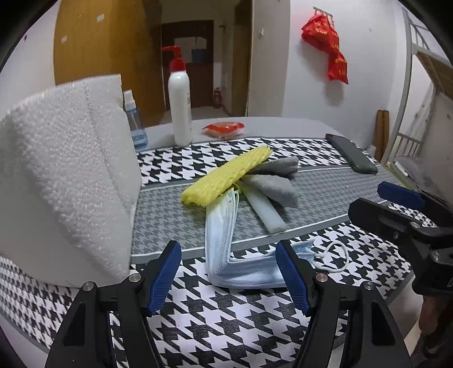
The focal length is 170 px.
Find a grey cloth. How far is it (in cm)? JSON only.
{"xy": [277, 188], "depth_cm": 18.0}
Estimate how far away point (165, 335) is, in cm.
9.8
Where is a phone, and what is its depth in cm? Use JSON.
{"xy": [361, 164], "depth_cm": 27.8}
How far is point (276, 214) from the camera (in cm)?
18.6
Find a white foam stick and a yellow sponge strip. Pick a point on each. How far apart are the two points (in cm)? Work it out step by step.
White foam stick: at (258, 201), depth ≈ 19.8 cm
Yellow sponge strip: at (213, 184), depth ≈ 18.4 cm
Gap in the image plane ≈ 5.4 cm
Depth gap = 19.8 - 18.4 = 1.4 cm
Straight-line distance = √(gap in the image plane² + depth gap²) = √(5.4² + 1.4²) = 5.6 cm
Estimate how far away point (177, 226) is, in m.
0.183
